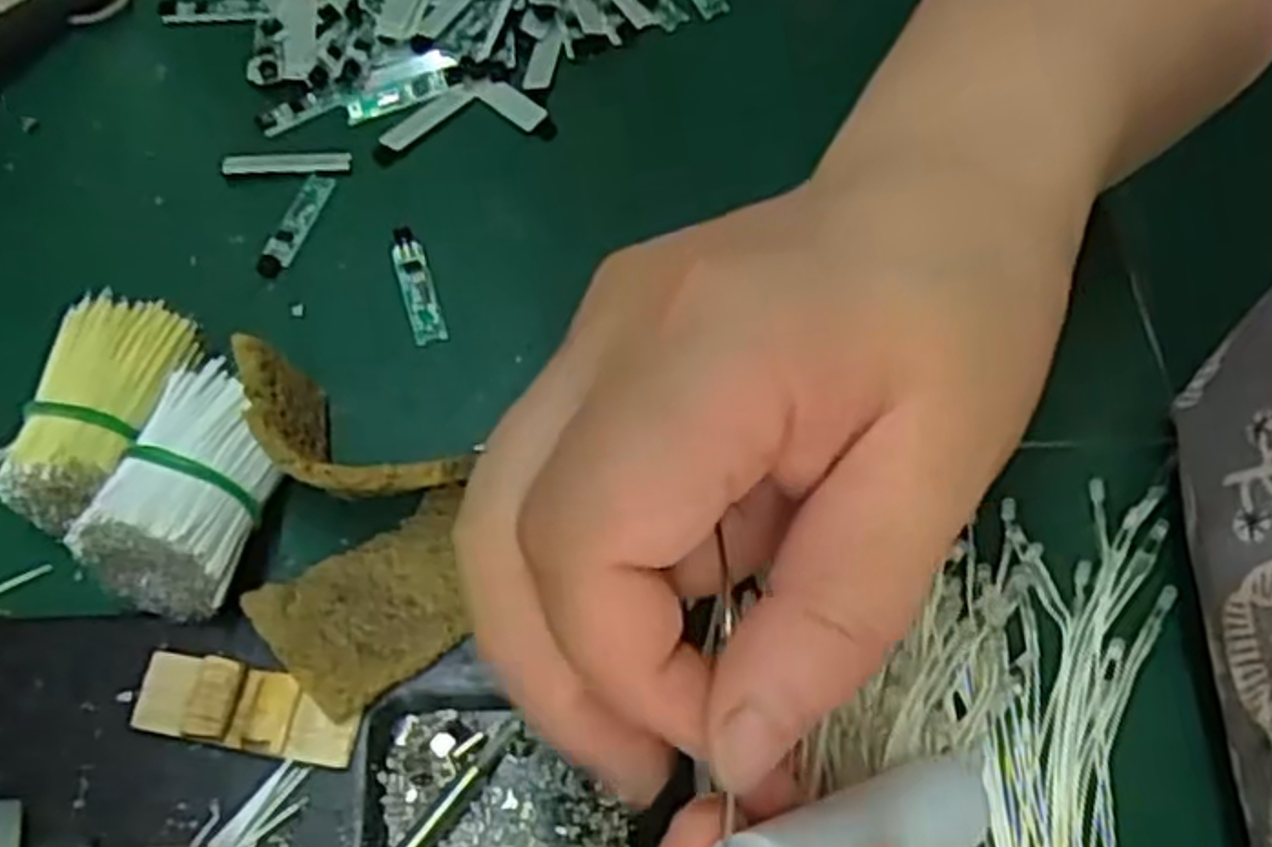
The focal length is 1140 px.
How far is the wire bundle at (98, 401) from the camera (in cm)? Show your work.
Endpoints: (160, 302), (5, 506)
Physical span ≈ 6.4 cm
Span in pixels = √((160 − 5)² + (506 − 302)²) = 256 px
Distance from the camera = focal length × physical span ÷ span in pixels = 1140 × 6.4 ÷ 256 = 28.5 cm
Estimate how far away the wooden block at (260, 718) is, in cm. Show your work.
Endpoints: (140, 686), (358, 731)
Physical span ≈ 5.0 cm
Span in pixels = √((358 − 140)² + (731 − 686)²) = 223 px
Distance from the camera = focal length × physical span ÷ span in pixels = 1140 × 5.0 ÷ 223 = 25.6 cm
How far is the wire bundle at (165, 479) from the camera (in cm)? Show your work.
Endpoints: (241, 383), (103, 589)
Physical span ≈ 5.8 cm
Span in pixels = √((241 − 103)² + (589 − 383)²) = 248 px
Distance from the camera = focal length × physical span ÷ span in pixels = 1140 × 5.8 ÷ 248 = 26.7 cm
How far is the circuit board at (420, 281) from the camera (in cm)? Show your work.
Endpoints: (399, 228), (433, 345)
Physical span ≈ 3.3 cm
Span in pixels = √((433 − 399)² + (345 − 228)²) = 122 px
Distance from the camera = focal length × physical span ÷ span in pixels = 1140 × 3.3 ÷ 122 = 30.8 cm
